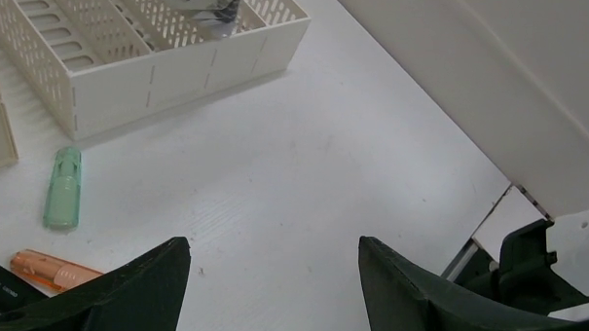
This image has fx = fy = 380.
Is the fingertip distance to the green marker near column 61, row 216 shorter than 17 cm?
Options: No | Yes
No
